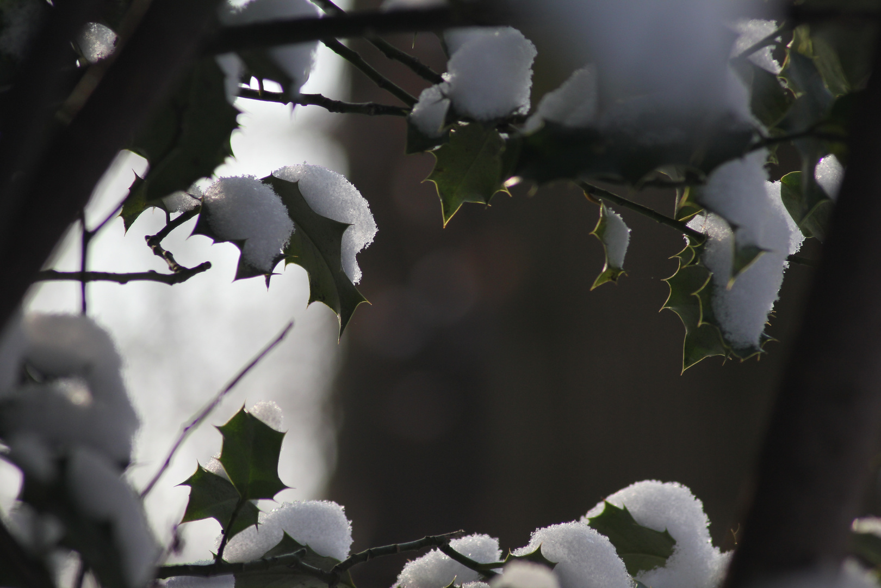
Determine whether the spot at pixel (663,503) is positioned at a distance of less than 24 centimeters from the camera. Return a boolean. False
